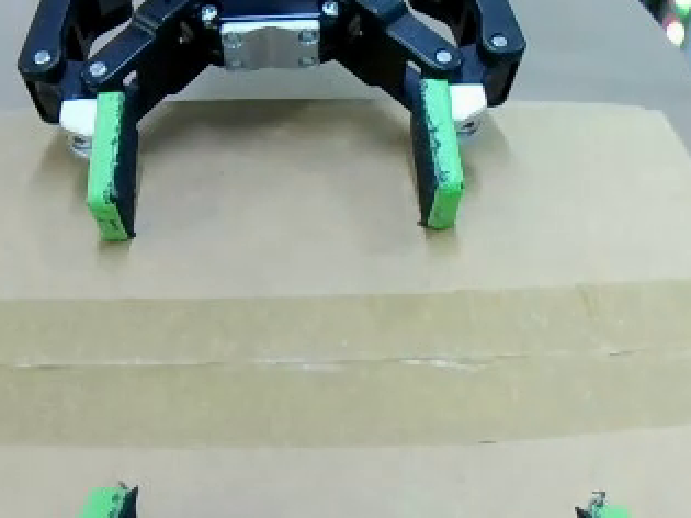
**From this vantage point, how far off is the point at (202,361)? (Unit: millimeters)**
about 188mm

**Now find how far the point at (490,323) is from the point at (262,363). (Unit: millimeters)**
about 58mm

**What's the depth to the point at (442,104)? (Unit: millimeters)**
about 220mm

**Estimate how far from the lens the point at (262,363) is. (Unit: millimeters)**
about 189mm

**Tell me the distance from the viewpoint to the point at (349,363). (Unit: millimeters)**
about 189mm

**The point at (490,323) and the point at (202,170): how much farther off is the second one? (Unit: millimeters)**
about 47mm

